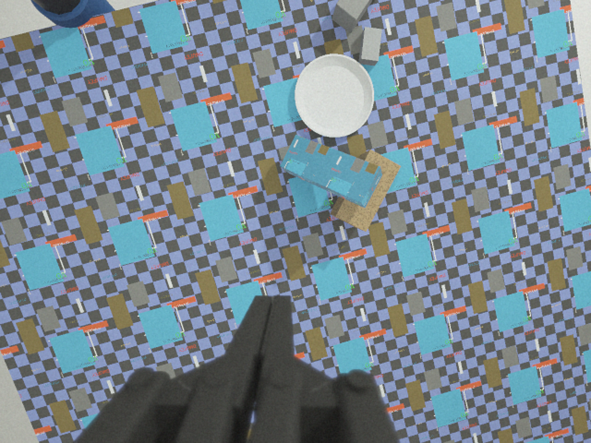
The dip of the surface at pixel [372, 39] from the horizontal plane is 0°.
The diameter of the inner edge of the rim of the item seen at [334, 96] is 5 in.
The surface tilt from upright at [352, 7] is 90°.
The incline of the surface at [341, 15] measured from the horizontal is 89°.
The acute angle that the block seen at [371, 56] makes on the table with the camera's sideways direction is 85°.
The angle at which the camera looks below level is 84°.
